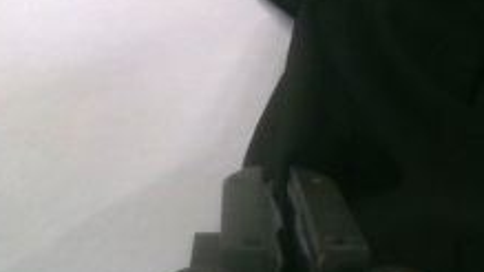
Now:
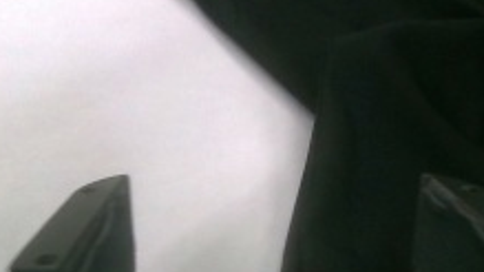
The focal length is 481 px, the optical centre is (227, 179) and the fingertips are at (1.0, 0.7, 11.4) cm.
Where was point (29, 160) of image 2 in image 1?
[66, 125]
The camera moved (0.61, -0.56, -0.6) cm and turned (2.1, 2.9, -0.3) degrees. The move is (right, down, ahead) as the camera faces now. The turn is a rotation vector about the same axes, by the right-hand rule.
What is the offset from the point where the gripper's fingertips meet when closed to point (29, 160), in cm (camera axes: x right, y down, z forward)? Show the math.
Same point in image 1: (66, 125)
Lens distortion: small
Corrected for the turn = (66, 125) rotated by (-2.1, -2.9, 0.3) degrees = (39, 141)
Parallax in y = 141 − 160 = -19 px
Pixels from centre = 141 − 179 = -38 px
Depth = (focal length × move down − pixels from centre × move ahead) ÷ parallax = (481 × (-0.56) − (-38) × (-0.6)) ÷ (-19) = (-269.36 − 22.8) ÷ (-19) = -292.16 ÷ (-19) = 15.4 cm
Right of the camera = (x − centre x) × depth ÷ focal length = (29 − 227) × 15.4 ÷ 481 = -6.3 cm
Down from the camera = (y − centre y) × depth ÷ focal length = (160 − 179) × 15.4 ÷ 481 = -0.6 cm
Offset = (right, down, depth) − fingertips = (-6.3, -0.6, 15.4) − (1.0, 0.7, 11.4) = (-7.3, -1.3, 4.0) cm
Between the fingers? no
